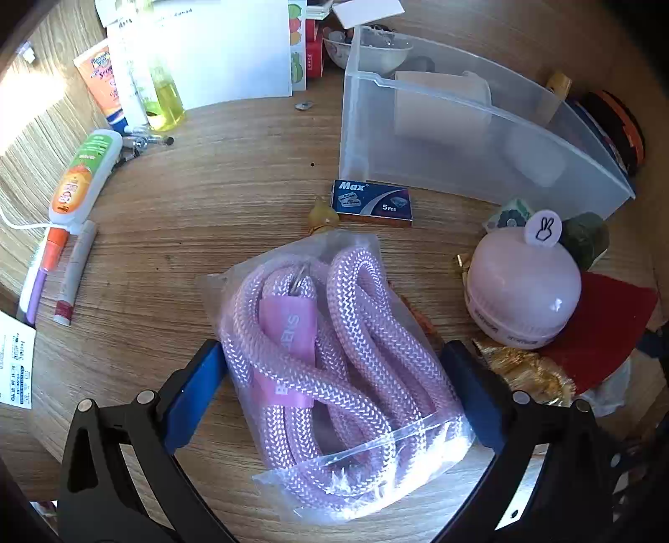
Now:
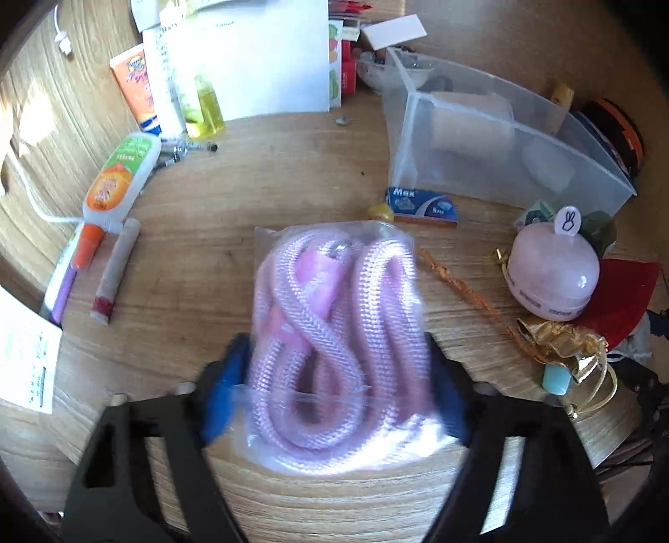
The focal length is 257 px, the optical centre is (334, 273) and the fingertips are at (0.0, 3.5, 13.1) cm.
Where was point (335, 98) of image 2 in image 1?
[299, 82]
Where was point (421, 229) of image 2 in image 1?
[369, 229]
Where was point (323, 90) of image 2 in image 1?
[284, 74]
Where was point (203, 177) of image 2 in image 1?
[157, 173]
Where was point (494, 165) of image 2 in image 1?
[466, 155]
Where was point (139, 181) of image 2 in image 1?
[100, 179]
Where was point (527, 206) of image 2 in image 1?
[502, 203]
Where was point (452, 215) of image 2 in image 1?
[406, 213]
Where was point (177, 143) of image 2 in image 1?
[136, 137]
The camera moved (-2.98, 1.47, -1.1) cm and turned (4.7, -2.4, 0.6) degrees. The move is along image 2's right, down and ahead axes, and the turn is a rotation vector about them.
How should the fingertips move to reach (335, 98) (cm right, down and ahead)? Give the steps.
Same point in image 1: (299, 82)
Lens distortion: too large to triangulate
Depth by eye ≈ 23.8 cm
Right of the camera ≈ 0.1 cm
Down from the camera ≈ -19.4 cm
Offset = (right, down, depth) − fingertips = (0.1, -19.4, 23.8) − (0.0, 3.5, 13.1) = (0.1, -22.9, 10.7) cm
Between the fingers? no
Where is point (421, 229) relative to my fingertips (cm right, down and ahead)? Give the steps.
Same point in image 1: (369, 229)
Lens distortion: too large to triangulate
Depth by eye ≈ 16.0 cm
Right of the camera ≈ 5.7 cm
Down from the camera ≈ -2.8 cm
Offset = (right, down, depth) − fingertips = (5.7, -2.8, 16.0) − (0.0, 3.5, 13.1) = (5.7, -6.3, 2.9) cm
Between the fingers? no
